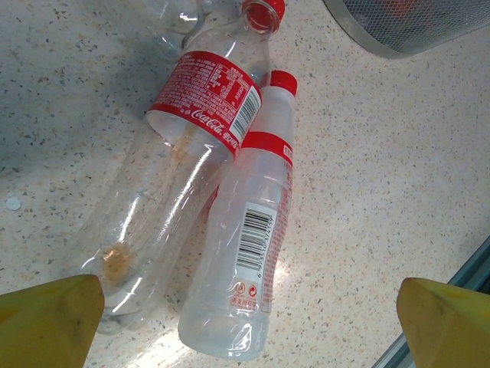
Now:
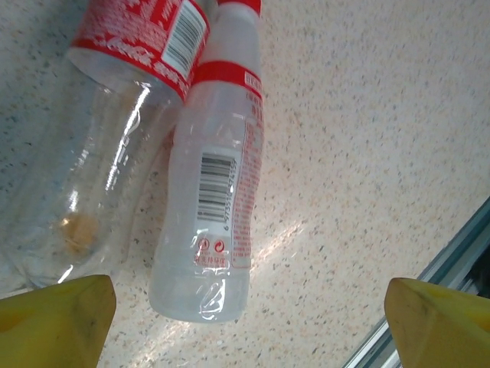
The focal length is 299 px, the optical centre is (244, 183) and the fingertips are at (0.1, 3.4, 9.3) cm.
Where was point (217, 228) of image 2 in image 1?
[252, 275]
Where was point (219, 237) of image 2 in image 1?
[253, 283]
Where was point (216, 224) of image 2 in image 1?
[251, 271]
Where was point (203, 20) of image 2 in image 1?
[260, 100]
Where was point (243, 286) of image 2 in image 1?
[265, 329]
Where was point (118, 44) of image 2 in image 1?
[200, 115]
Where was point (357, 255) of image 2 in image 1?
[349, 311]
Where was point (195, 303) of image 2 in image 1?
[228, 341]
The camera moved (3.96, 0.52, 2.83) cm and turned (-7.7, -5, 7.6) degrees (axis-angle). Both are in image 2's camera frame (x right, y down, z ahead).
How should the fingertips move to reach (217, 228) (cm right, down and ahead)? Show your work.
Match in image 1: (252, 275)
Lens distortion: small
With the camera's turn undone = (252, 275) rotated by (7.7, 5, -7.6) degrees = (287, 230)
Parallax in x = 287 − 217 = 70 px
Pixels from centre = 287 − 244 = 43 px
Depth = (focal length × move right − pixels from centre × move ahead) ÷ parallax = (299 × 3.96 − 43 × 2.83) ÷ 70 = (1184.04 − 121.69) ÷ 70 = 1062.35 ÷ 70 = 15.2 cm
Right of the camera = (x − centre x) × depth ÷ focal length = (217 − 244) × 15.2 ÷ 299 = -1.4 cm
Down from the camera = (y − centre y) × depth ÷ focal length = (228 − 183) × 15.2 ÷ 299 = 2.3 cm
From the fingertips = (right, down, depth) − fingertips = (-1.4, 2.3, 15.2) − (0.1, 3.4, 9.3) = (-1.5, -1.1, 5.9) cm
Between the fingers? no
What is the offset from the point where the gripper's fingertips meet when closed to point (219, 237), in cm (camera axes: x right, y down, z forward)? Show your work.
Match in image 1: (253, 283)
Lens distortion: small
With the camera's turn undone = (253, 283) rotated by (7.7, 5, -7.6) degrees = (289, 237)
Parallax in x = 289 − 219 = 70 px
Pixels from centre = 289 − 244 = 45 px
Depth = (focal length × move right − pixels from centre × move ahead) ÷ parallax = (299 × 3.96 − 45 × 2.83) ÷ 70 = (1184.04 − 127.35) ÷ 70 = 1056.69 ÷ 70 = 15.1 cm
Right of the camera = (x − centre x) × depth ÷ focal length = (219 − 244) × 15.1 ÷ 299 = -1.3 cm
Down from the camera = (y − centre y) × depth ÷ focal length = (237 − 183) × 15.1 ÷ 299 = 2.7 cm
From the fingertips = (right, down, depth) − fingertips = (-1.3, 2.7, 15.1) − (0.1, 3.4, 9.3) = (-1.4, -0.7, 5.8) cm
Between the fingers? no
